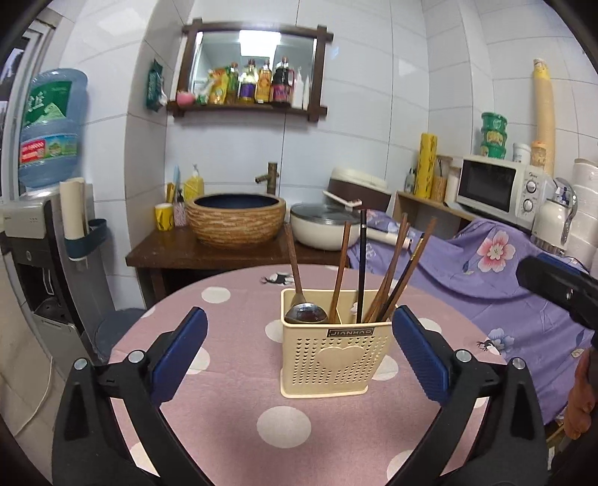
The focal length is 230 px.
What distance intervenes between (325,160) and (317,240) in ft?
1.768

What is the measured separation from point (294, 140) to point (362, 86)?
1.648 ft

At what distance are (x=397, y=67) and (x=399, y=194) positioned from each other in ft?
2.678

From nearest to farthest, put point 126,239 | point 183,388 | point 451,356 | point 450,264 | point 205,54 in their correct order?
point 451,356 < point 183,388 < point 126,239 < point 450,264 < point 205,54

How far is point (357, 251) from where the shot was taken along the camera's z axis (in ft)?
2.742

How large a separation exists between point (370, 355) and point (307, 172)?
39.81 inches

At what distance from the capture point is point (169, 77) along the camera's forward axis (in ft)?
2.507

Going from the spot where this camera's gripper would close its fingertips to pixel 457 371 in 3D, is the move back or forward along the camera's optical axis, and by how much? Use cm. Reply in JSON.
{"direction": "back", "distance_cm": 7.4}

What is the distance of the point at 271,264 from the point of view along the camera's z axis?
73.1 centimetres

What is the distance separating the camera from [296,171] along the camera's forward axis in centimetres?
111.8

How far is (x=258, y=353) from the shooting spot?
360 millimetres

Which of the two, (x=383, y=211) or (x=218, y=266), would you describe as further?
(x=383, y=211)

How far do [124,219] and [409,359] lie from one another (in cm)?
87.5

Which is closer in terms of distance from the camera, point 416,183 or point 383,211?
point 383,211

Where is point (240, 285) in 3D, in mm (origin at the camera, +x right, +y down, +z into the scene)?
(-149, 113, 565)

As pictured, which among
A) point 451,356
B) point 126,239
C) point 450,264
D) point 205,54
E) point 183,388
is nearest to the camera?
point 451,356

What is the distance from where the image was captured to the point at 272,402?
26.9 centimetres

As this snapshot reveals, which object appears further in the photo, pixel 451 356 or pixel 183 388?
pixel 183 388

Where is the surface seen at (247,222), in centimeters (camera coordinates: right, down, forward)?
(-16.3, -5.8, 71.8)

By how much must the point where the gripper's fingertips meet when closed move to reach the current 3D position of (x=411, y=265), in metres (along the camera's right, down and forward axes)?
(0.137, -0.005, 0.126)

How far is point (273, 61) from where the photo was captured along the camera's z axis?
2.956 feet

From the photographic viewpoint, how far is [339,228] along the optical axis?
76.5cm

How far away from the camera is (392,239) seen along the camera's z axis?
76.0 centimetres

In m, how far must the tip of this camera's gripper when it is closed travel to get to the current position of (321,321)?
0.115

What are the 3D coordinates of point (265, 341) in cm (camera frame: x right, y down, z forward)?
(-6.1, 18.4, 39.0)

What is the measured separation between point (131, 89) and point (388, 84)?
50.15 inches

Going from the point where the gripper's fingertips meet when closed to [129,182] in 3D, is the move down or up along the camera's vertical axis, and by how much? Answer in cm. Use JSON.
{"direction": "up", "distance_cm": 24.5}
